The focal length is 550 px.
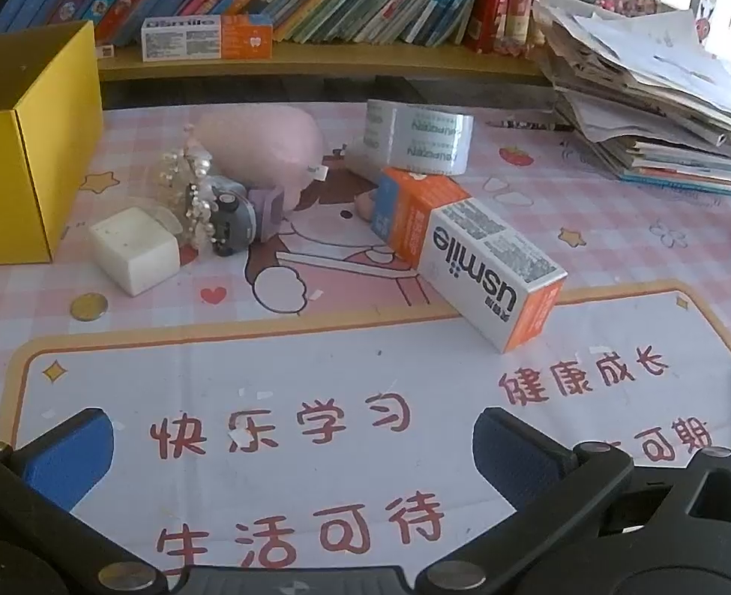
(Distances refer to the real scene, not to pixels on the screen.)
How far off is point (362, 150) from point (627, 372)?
27.5 cm

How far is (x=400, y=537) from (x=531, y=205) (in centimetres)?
33.7

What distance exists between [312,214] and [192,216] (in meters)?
0.109

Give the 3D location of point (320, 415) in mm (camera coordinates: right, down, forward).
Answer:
(-23, 63, 294)

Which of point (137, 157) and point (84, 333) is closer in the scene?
point (84, 333)

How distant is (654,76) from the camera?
1.591ft

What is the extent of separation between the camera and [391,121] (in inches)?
15.26

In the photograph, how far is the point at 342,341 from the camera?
1.100 feet

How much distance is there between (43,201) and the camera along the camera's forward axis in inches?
12.69

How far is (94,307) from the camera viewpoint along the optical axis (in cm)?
32.4

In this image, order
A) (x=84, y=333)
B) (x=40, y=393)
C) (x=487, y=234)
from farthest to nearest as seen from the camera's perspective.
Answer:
(x=487, y=234) > (x=84, y=333) > (x=40, y=393)

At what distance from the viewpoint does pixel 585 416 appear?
1.038ft

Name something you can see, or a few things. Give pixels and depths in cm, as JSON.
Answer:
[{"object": "pink pouch", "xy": [260, 145], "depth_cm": 38.4}, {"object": "white block", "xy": [134, 248], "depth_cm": 33.0}, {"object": "usmile carton", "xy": [467, 248], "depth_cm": 34.3}, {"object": "tape roll", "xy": [418, 136], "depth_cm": 38.2}, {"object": "coin", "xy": [87, 307], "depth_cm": 32.3}]

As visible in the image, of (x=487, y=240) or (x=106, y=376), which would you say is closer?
(x=106, y=376)

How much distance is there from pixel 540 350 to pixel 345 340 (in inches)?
5.05

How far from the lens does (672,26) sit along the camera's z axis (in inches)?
25.00

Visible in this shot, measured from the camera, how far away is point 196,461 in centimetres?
26.1

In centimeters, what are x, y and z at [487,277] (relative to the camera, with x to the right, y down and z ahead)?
(7.4, -1.2, 33.5)
